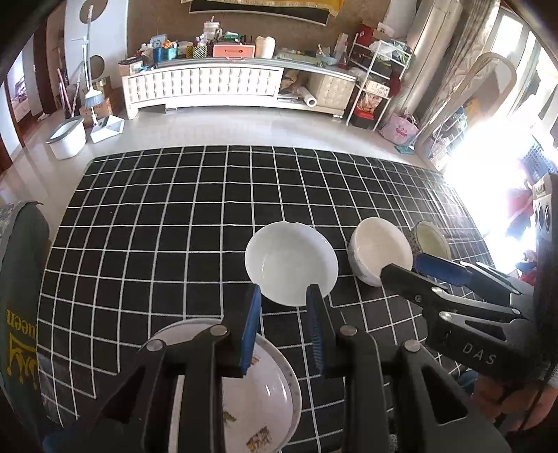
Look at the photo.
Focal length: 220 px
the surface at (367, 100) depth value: 55.1 in
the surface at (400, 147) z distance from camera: 63.0 in
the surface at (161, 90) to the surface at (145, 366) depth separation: 40.0 in
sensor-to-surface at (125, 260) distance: 10.2 in
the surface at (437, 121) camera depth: 57.4 in
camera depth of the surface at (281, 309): 10.9 in
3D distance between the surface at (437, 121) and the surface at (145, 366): 94.0 in
